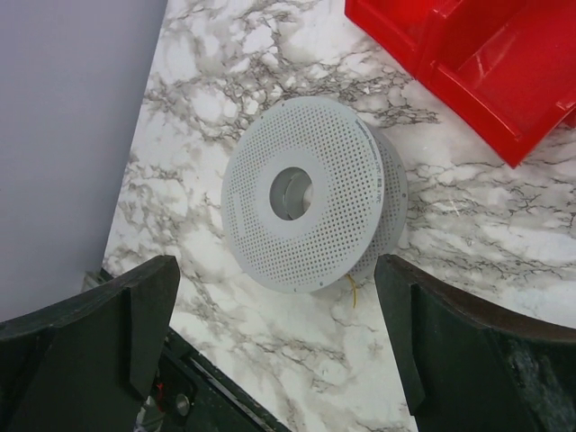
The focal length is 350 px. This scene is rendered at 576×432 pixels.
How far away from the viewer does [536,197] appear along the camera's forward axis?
0.291m

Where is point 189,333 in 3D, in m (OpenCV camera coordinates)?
(-0.153, 0.175, 0.532)

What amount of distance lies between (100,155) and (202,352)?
43.5 centimetres

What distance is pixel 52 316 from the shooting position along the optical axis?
0.275 feet

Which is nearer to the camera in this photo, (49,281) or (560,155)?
(560,155)

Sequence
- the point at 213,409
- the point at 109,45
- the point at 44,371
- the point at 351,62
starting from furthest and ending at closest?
1. the point at 109,45
2. the point at 213,409
3. the point at 351,62
4. the point at 44,371

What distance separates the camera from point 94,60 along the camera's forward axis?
62.9 cm

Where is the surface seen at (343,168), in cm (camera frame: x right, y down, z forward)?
(4.9, -4.5, 32.6)

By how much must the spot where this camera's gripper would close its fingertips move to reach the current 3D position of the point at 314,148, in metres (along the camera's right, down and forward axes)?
(0.030, -0.088, 0.197)

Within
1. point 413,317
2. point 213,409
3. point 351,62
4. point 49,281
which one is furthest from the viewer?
point 49,281

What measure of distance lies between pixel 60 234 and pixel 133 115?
0.889 feet

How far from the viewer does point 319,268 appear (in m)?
0.330

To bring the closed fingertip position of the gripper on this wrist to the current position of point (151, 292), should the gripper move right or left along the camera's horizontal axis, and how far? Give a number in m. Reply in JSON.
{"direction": "left", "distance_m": 0.042}

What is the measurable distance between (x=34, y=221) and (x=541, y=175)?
75.7 cm

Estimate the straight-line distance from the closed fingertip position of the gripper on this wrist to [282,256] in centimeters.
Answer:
21.1

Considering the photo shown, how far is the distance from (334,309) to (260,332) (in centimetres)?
11.4

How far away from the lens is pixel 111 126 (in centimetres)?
68.2

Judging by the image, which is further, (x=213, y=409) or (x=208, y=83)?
(x=208, y=83)

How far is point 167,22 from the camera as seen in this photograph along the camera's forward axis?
642 millimetres

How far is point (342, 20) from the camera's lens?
0.418 metres

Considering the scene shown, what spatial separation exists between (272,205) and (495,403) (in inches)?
12.49

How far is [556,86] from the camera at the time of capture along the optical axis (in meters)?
0.286

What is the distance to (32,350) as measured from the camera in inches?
2.59

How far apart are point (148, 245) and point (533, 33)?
0.593 metres

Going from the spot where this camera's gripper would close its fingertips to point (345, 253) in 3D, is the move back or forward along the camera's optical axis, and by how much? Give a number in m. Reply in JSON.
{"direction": "forward", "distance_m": 0.169}

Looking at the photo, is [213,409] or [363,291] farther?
[213,409]

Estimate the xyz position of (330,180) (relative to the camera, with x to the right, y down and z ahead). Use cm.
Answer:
(3.8, -3.5, 33.2)
